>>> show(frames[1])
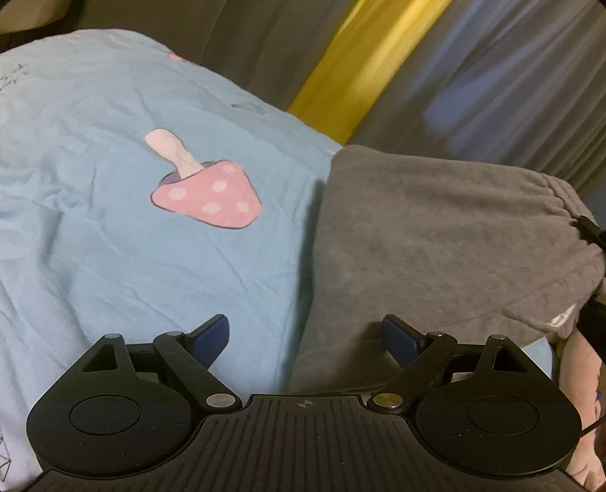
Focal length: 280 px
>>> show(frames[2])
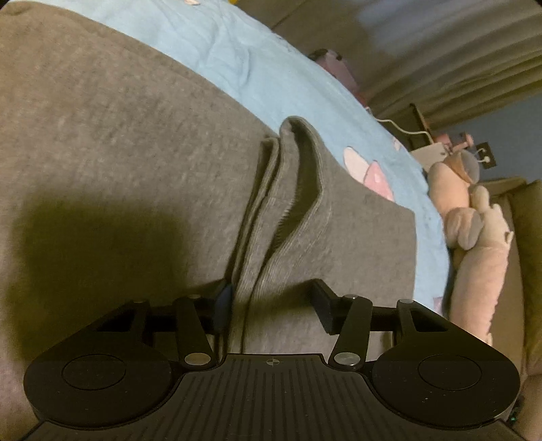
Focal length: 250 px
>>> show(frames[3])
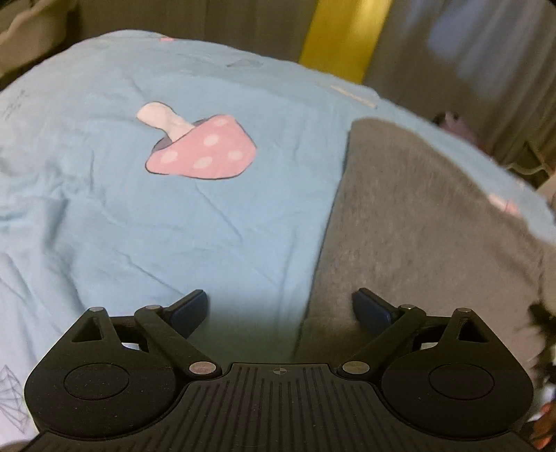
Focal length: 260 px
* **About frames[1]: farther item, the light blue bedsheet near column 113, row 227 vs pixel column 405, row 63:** Pixel column 405, row 63.
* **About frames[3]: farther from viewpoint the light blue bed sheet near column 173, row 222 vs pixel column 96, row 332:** The light blue bed sheet near column 173, row 222.
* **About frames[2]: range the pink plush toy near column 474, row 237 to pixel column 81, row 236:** 0.762 m.
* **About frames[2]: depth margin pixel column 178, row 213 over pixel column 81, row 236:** 0.033 m.
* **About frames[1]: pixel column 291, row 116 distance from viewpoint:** 0.518 m.
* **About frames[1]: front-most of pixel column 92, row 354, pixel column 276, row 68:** Pixel column 92, row 354.
